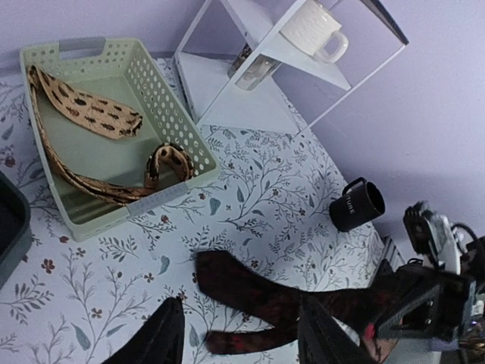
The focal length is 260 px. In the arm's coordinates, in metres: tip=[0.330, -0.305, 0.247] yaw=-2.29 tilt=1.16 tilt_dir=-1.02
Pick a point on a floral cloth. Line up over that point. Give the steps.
Floral cloth: at (76, 299)
Where the gripper would land: (128, 320)
Gap right in the image ≈ -0.066 m
Gap up in the image ≈ 0.011 m
Image right, in the arm's axes = (cos(yaw), sin(yaw)) = (cos(-2.29), sin(-2.29)) = (-0.659, -0.752)
Image up, in the arm's axes = (-sin(yaw), cos(yaw)) = (0.752, -0.659)
Move = gap right × image right + gap up × image up = -0.066 × (-0.659, -0.752) + 0.011 × (0.752, -0.659) = (0.052, 0.042) m
New position = tip + move = (0.330, -0.305) + (0.052, 0.042) = (0.382, -0.263) m
Distance to move = √(0.052² + 0.042²) = 0.067 m
Lined up before moving (within 0.02 m)? 0.067 ≥ 0.02, so no
